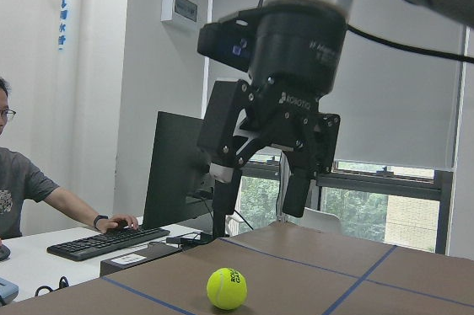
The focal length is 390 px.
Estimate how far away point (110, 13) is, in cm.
237.6
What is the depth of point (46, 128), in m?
2.451
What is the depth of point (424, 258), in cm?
108.9
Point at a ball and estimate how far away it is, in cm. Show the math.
Location: (226, 283)
Edges: (226, 268), (226, 309)
Size in the image = 309 − 268 = 41 px
Real size ≈ 6.6 cm
Distance from the camera = focal length × real size / size in the image = 390 × 6.6 / 41 = 62.8 cm
